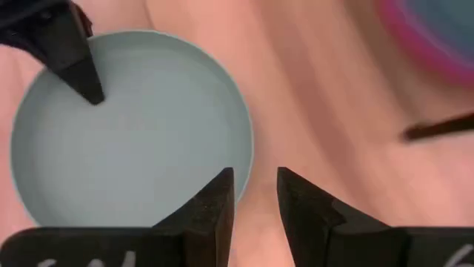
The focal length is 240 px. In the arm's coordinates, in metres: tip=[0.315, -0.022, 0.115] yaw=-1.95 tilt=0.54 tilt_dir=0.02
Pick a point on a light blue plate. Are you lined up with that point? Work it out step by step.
Light blue plate: at (127, 141)
Spot straight below the gripper: (277, 171)
Offset right in the picture ≈ -0.129 m
Offset up in the picture ≈ 0.026 m
Picture right, in the arm's axes = (cos(yaw), sin(yaw)) = (cos(-1.95), sin(-1.95)) = (-0.370, -0.929)
Picture up, in the arm's axes = (-sin(yaw), cos(yaw)) = (0.929, -0.370)
Move = offset right × picture right + offset up × picture up = -0.129 × (-0.370, -0.929) + 0.026 × (0.929, -0.370) = (0.072, 0.110) m
New position = tip + move = (0.315, -0.022) + (0.072, 0.110) = (0.387, 0.088) m
Distance to move = √(0.072² + 0.110²) = 0.131 m
Lined up (within 0.02 m)? 0.131 ≥ 0.02, so no
